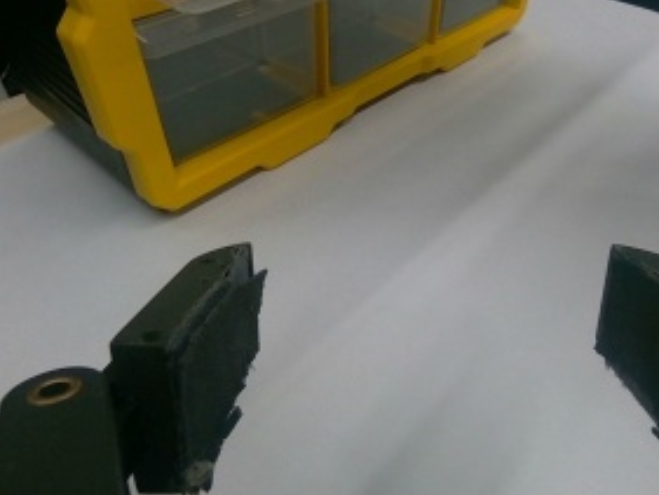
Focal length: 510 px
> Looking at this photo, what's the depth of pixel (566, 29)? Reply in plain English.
Depth: 48.2 cm.
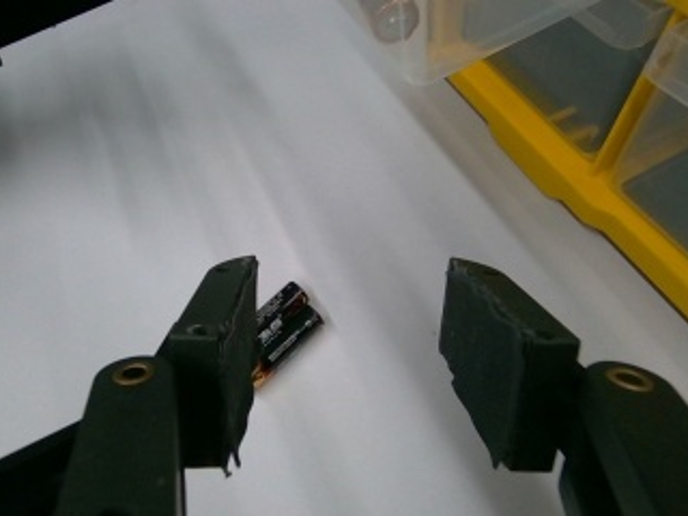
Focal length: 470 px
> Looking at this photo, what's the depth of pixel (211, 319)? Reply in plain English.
Depth: 7.5 cm.
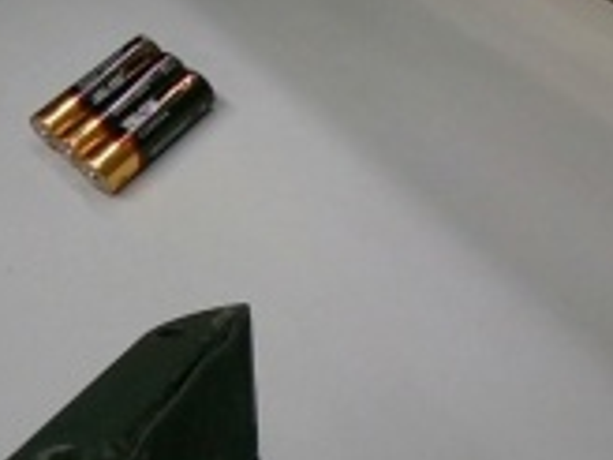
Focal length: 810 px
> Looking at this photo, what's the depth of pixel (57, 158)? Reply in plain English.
Depth: 29.2 cm.
